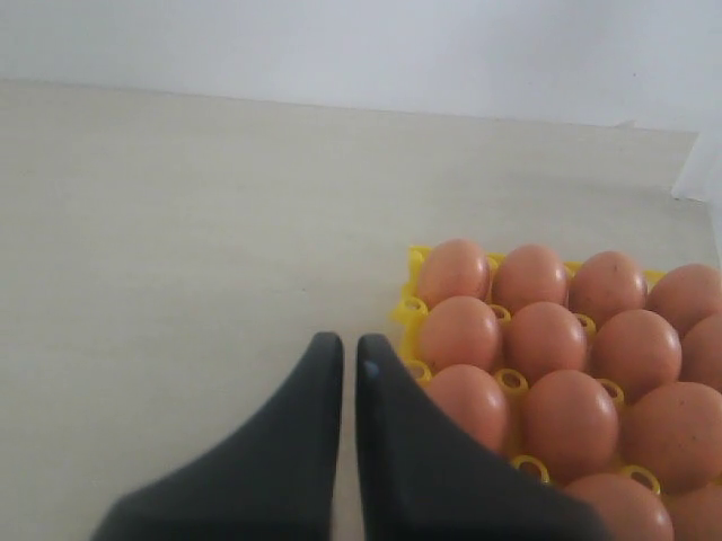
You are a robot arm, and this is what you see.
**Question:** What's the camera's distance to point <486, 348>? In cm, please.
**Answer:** Depth: 27.7 cm.

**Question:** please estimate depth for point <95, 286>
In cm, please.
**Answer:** The camera is 38.1 cm from point <95, 286>.

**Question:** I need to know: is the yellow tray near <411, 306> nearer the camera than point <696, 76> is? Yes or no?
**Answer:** yes

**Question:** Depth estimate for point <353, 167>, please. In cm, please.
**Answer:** 55.1 cm or so.

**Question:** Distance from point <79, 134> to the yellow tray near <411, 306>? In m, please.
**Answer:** My estimate is 0.411 m.

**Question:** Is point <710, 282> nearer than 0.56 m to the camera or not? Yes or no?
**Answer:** yes

